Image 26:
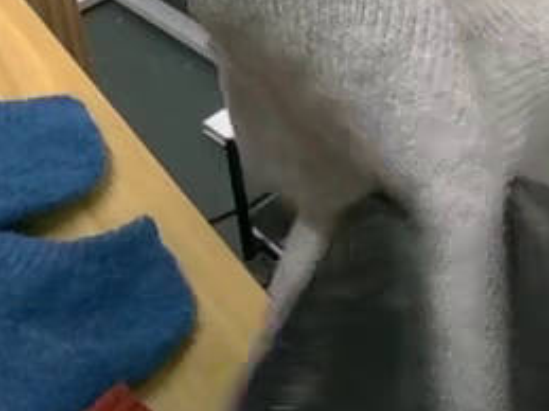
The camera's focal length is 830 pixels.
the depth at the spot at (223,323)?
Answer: Approximately 29 cm
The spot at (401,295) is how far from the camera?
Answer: Approximately 8 cm
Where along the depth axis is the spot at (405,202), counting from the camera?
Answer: Approximately 9 cm
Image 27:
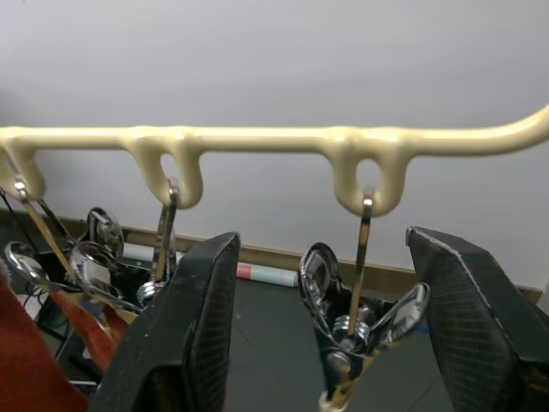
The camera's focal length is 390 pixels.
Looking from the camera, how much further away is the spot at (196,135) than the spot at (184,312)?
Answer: Approximately 5 cm
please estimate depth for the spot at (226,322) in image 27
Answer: Approximately 8 cm
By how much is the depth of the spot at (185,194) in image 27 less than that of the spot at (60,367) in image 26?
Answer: 14 cm
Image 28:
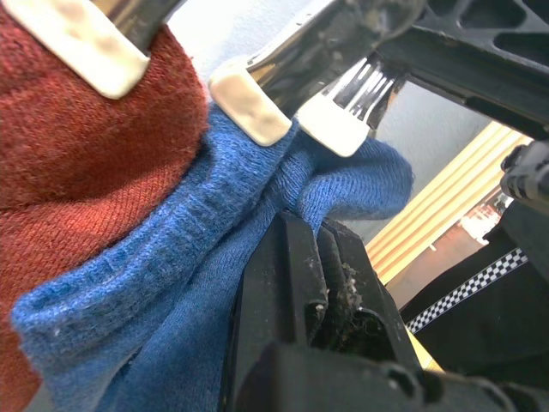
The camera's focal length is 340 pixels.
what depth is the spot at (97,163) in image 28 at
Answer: Approximately 8 cm
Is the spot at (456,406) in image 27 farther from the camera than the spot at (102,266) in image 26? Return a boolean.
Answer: False
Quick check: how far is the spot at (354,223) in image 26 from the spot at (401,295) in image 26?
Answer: Approximately 1 cm
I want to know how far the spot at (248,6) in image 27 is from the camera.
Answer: Approximately 72 cm
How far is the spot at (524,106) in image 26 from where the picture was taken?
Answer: Approximately 10 cm
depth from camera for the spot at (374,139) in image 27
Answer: Approximately 10 cm
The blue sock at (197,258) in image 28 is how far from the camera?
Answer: Approximately 8 cm
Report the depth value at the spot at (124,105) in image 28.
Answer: Approximately 7 cm
